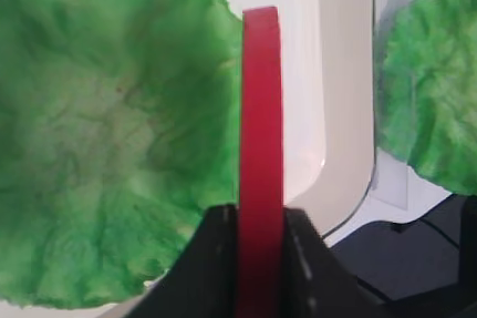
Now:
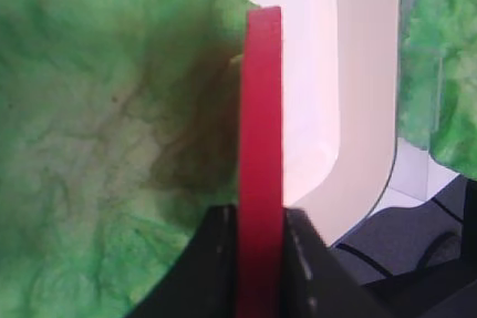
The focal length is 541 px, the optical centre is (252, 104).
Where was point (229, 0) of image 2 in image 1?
[218, 15]
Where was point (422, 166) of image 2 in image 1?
[402, 177]
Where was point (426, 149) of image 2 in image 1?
[407, 161]
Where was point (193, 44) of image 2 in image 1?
[185, 49]
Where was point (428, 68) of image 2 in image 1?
[406, 86]
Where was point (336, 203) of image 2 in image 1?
[322, 206]
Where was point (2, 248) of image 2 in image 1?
[23, 207]
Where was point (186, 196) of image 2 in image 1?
[178, 180]
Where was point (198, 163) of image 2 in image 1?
[189, 151]
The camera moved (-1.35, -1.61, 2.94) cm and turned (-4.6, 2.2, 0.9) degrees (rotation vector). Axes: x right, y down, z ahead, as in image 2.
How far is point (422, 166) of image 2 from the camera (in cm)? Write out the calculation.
Match in image 1: (402, 177)
Lens distortion: small
With the camera's turn undone = (402, 177) rotated by (4.6, -2.2, -0.9) degrees = (380, 130)
Parallax in x = 380 - 422 = -42 px
Pixels from centre = 380 - 252 = 128 px
Depth = (focal length * move right - pixels from centre * move ahead) / parallax = (541 * (-1.35) - 128 * 2.94) / (-42) = (-730.35 - 376.32) / (-42) = -1106.67 / (-42) = 26.3 cm
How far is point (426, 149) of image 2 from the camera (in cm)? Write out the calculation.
Match in image 1: (407, 161)
Lens distortion: small
With the camera's turn undone = (407, 161) rotated by (4.6, -2.2, -0.9) degrees = (385, 115)
Parallax in x = 385 - 426 = -41 px
Pixels from centre = 385 - 252 = 133 px
Depth = (focal length * move right - pixels from centre * move ahead) / parallax = (541 * (-1.35) - 133 * 2.94) / (-41) = (-730.35 - 391.02) / (-41) = -1121.37 / (-41) = 27.4 cm
